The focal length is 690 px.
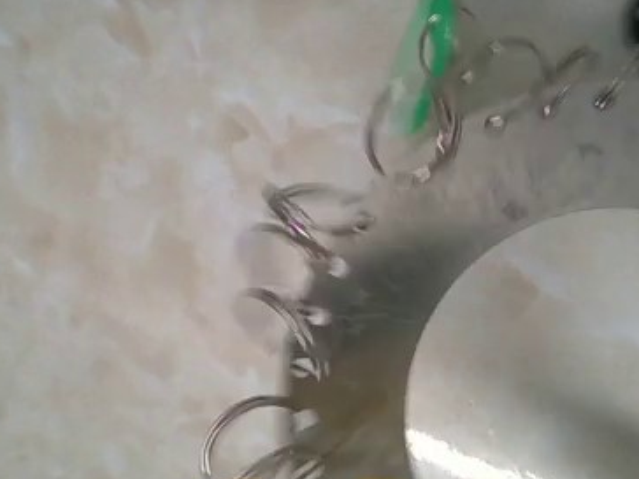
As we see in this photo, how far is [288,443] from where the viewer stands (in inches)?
9.18

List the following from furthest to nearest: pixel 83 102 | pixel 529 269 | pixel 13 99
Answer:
pixel 13 99, pixel 83 102, pixel 529 269

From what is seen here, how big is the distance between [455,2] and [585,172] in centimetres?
5.9

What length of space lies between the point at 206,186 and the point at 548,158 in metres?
0.119

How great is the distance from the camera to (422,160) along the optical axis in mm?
202

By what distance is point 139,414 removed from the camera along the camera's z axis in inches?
10.79

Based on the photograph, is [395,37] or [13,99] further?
[13,99]

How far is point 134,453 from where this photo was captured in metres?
0.277

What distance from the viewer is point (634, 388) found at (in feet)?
0.581

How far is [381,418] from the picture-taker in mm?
214

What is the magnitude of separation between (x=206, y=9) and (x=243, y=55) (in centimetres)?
2.3

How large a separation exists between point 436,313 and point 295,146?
7.0 cm

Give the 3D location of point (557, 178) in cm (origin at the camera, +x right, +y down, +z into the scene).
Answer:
(6.2, -1.6, 18.3)

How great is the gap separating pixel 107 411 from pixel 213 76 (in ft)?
0.475

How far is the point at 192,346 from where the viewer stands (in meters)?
0.256

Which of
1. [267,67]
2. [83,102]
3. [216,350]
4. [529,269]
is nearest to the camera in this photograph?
[529,269]

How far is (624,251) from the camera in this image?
0.176 meters

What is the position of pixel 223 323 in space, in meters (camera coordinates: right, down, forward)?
(-0.034, 0.030, 0.247)

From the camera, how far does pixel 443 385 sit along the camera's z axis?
0.204 metres

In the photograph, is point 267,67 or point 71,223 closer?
point 267,67

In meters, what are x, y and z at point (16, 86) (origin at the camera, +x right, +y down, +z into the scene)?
(-0.132, -0.067, 0.298)

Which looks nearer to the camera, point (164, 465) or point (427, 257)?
point (427, 257)
